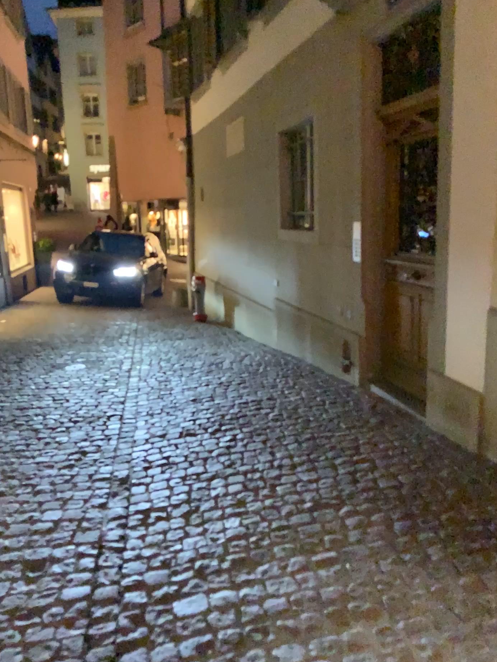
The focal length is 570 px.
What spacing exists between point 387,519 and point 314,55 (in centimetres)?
371

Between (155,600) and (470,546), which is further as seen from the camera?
(470,546)

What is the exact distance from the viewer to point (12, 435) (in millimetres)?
3921

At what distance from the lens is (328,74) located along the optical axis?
14.5 feet

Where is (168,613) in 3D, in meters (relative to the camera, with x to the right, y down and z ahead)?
(-0.28, 0.99, 2.00)

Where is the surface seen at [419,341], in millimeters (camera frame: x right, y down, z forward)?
(1176, 72, 3907)

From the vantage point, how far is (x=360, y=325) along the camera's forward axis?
4.44 metres

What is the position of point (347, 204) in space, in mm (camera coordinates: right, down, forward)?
(784, -1010, 4505)

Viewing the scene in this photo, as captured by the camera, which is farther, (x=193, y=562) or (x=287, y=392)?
(x=287, y=392)

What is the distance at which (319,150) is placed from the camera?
4.67 m

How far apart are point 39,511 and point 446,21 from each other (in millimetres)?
3262

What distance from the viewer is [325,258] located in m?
4.96

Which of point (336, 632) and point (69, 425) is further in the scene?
point (69, 425)

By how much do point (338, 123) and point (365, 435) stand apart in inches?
95.6

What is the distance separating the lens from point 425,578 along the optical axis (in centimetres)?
205

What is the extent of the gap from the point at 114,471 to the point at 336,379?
224 cm

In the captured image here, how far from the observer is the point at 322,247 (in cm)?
497

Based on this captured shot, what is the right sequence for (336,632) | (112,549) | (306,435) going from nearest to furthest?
(336,632)
(112,549)
(306,435)

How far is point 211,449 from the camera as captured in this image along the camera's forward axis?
11.5ft

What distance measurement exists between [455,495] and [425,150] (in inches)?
86.6

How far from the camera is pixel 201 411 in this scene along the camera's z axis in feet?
13.9

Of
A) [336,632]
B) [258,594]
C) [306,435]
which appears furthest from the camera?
[306,435]

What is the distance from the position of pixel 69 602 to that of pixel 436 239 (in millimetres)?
2542
